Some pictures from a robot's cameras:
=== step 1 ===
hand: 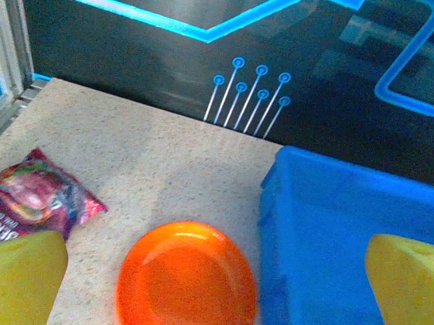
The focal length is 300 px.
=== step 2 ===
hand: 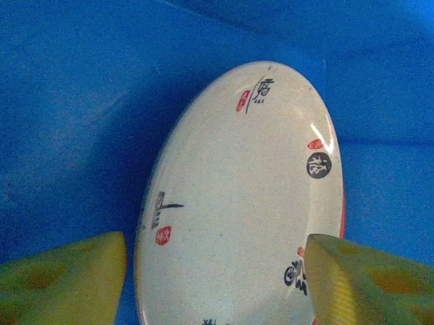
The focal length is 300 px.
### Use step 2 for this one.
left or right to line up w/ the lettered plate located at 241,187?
right

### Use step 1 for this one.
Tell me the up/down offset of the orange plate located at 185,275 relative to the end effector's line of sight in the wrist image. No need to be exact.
down by 218 mm

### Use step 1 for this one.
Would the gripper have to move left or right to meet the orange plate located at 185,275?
left

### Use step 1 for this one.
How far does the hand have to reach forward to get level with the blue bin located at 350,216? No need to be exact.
291 mm

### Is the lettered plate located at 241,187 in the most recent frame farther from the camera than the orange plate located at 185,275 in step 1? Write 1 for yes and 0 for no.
0

